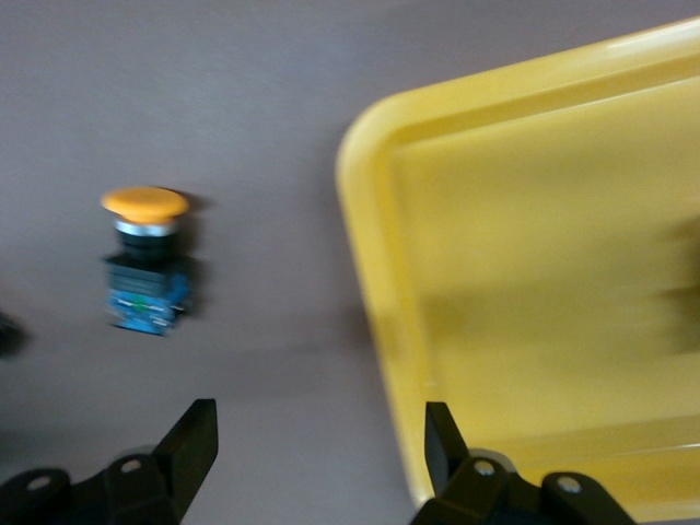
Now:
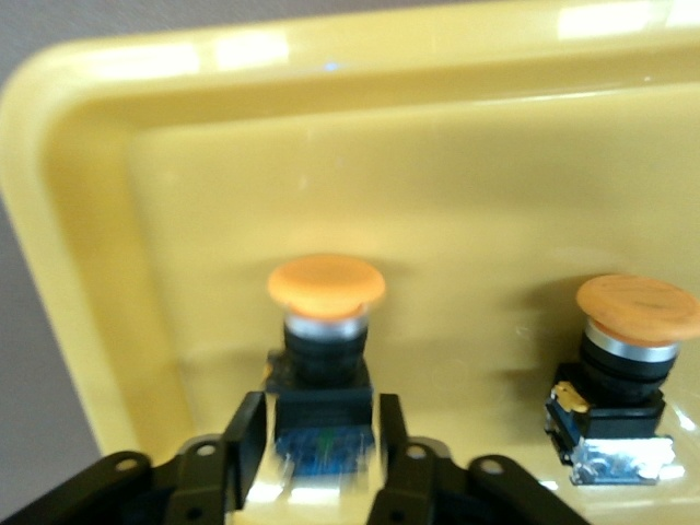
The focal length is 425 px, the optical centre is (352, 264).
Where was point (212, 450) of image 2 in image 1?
on the gripper
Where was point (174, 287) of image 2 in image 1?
[415, 250]
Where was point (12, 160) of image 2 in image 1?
[350, 166]
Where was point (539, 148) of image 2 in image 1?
[683, 112]
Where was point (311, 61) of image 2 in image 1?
[533, 78]
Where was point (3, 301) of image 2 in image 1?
[293, 275]
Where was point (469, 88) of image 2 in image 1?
[632, 78]
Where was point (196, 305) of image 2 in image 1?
[430, 262]
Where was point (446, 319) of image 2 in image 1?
[617, 252]
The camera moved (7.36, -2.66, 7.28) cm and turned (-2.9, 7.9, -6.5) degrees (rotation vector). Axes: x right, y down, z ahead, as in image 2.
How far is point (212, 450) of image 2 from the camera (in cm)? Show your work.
Same point in image 1: it moves with the camera, so can't triangulate
Depth: about 11.7 cm
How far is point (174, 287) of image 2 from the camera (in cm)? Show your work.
Same point in image 1: (415, 250)
Lens distortion: small
Corrected for the turn = (415, 250) rotated by (2.9, -7.9, 6.5) degrees = (359, 233)
Shift in x = 359 - 174 = 185 px
Pixels from centre = 359 - 352 = 7 px
Depth = (focal length * move right - pixels from centre * move ahead) / shift = (425 * 7.36 - 7 * 7.28) / 185 = (3128 - 50.96) / 185 = 3077.04 / 185 = 16.6 cm
